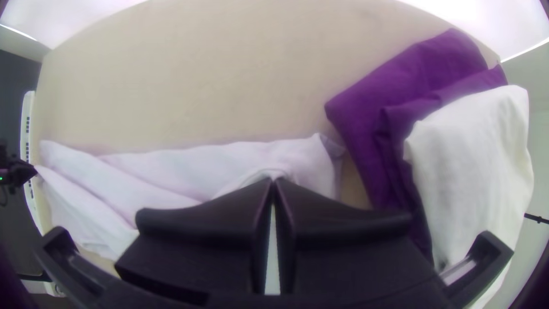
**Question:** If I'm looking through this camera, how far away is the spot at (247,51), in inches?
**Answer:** Roughly 7.1 in.

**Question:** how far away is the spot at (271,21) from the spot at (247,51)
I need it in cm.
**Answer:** Roughly 4.3 cm.

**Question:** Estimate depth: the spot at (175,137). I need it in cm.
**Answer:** Roughly 18.3 cm.

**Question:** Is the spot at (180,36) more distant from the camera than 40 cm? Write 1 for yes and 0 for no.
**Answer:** 0

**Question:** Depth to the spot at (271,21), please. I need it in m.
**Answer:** Roughly 0.181 m.

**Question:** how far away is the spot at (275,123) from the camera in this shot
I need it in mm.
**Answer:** Roughly 176 mm.

